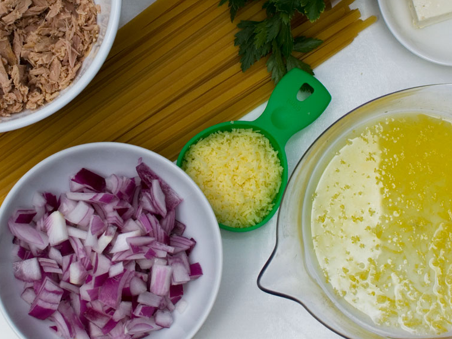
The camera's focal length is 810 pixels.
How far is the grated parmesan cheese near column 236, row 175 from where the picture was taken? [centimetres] 41.9
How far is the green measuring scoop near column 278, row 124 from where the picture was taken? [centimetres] 42.8
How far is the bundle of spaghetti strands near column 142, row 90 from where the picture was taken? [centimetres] 42.9
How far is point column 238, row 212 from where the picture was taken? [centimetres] 42.0
